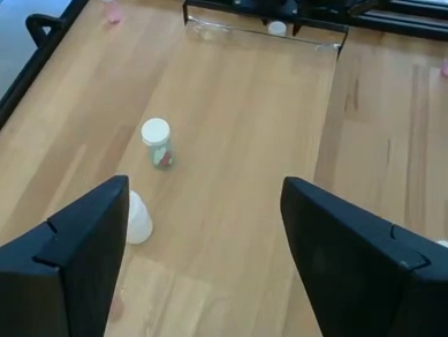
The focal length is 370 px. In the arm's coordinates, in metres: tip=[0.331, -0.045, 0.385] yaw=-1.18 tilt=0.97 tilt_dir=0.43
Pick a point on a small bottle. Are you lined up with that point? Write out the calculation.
Small bottle: pixel (157, 129)
Going straight down, the gripper lands at: (200, 327)
Error right in the picture ≈ -0.034 m
Error up in the picture ≈ 0.154 m
Picture right, in the arm's axes = (cos(yaw), sin(yaw)) = (cos(-1.18), sin(-1.18)) = (0.381, -0.925)
Picture up, in the arm's axes = (-sin(yaw), cos(yaw)) = (0.925, 0.381)
Move = error right × picture right + error up × picture up = -0.034 × (0.381, -0.925) + 0.154 × (0.925, 0.381) = (0.129, 0.090) m
Target = tip + move = (0.331, -0.045) + (0.129, 0.090) = (0.460, 0.045) m
Distance to move = √(0.129² + 0.090²) = 0.157 m
Lined up (within 0.02 m)? 0.157 ≥ 0.02, so no
